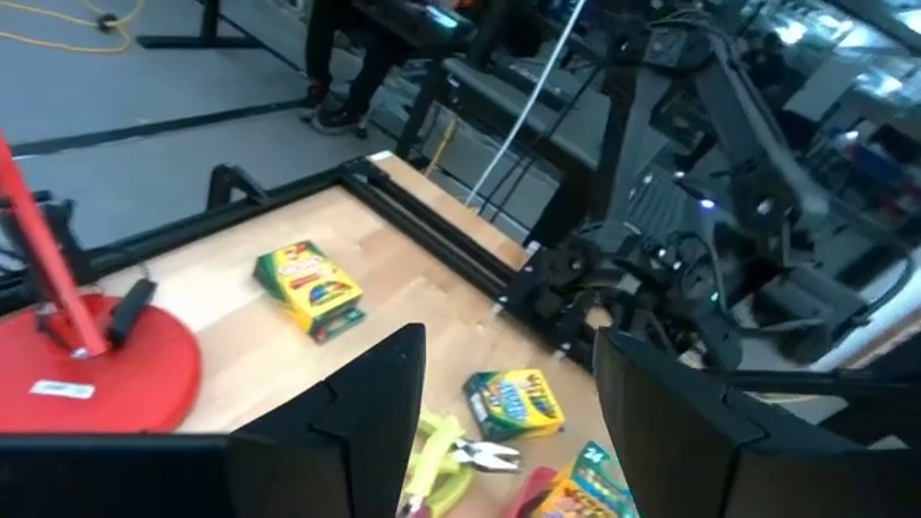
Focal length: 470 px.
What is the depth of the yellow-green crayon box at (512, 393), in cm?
54.0
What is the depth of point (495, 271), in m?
0.71
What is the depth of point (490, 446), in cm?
45.7
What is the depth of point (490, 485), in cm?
46.0
